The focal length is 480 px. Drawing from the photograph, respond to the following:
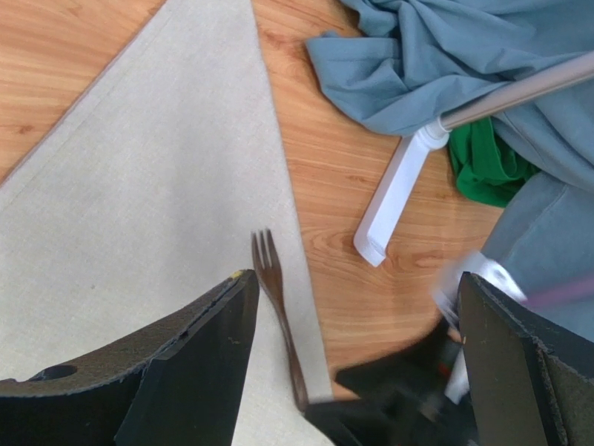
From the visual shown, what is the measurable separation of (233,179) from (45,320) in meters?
0.176

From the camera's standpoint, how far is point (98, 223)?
0.372 meters

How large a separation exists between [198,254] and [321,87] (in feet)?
0.705

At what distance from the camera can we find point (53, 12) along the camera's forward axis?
1.232 ft

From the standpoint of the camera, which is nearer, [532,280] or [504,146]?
[532,280]

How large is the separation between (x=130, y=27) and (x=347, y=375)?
0.328m

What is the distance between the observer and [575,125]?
417 mm

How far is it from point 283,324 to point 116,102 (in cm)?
22.7

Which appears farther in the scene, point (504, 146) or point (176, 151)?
point (504, 146)

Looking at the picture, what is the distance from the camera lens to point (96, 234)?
0.370 meters

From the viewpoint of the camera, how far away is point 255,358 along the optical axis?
421 millimetres

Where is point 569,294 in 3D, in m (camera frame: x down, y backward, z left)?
(0.066, -0.417, -0.253)

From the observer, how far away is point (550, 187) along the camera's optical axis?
0.456m

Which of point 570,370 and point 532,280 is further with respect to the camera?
point 532,280

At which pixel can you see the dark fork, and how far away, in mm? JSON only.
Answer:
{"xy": [274, 295], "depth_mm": 437}

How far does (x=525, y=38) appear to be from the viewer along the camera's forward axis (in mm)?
481

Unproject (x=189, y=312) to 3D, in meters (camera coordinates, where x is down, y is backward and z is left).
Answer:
(0.020, -0.112, 0.024)

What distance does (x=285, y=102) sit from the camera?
1.544 ft
